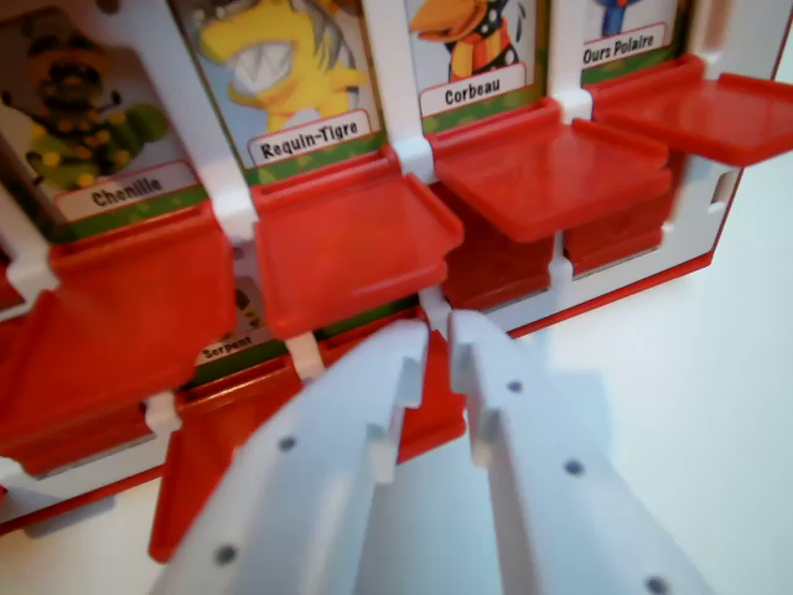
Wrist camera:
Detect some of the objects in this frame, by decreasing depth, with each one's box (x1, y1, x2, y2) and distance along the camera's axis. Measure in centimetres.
1. cartoon character card: [191, 243, 286, 386]; 9.6 cm
2. cartoon character card: [582, 0, 690, 84]; 8.2 cm
3. cartoon character card: [405, 0, 549, 133]; 7.6 cm
4. cartoon character card: [171, 0, 385, 183]; 6.7 cm
5. cartoon character card: [0, 10, 206, 239]; 6.4 cm

